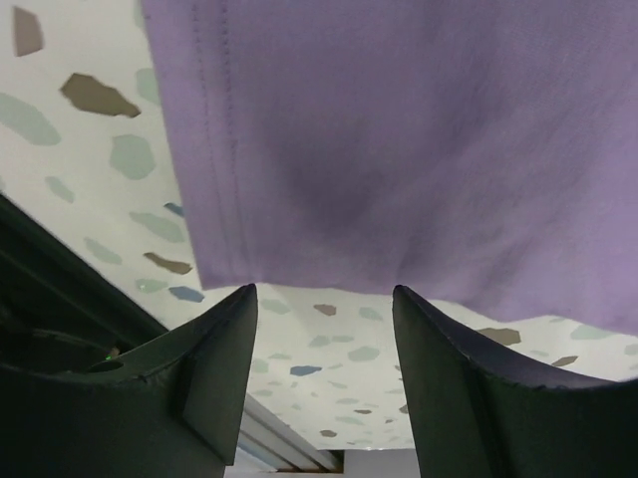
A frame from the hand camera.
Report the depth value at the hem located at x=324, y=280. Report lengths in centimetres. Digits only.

16.3

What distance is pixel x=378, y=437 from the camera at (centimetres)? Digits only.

32.2

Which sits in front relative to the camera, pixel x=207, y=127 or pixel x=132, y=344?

pixel x=207, y=127

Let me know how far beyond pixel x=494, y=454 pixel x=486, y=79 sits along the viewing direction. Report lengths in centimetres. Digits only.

3.1

